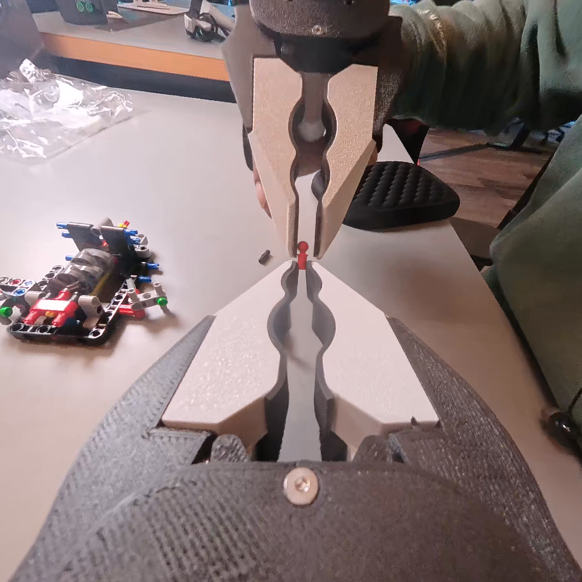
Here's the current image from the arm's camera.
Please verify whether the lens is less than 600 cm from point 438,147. Yep.
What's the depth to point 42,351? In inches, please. 7.5 in.
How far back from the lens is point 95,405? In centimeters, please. 17.1 cm.
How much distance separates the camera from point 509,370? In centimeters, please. 20.9 cm.
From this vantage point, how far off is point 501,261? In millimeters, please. 262 mm.
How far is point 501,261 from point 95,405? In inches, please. 13.4 in.
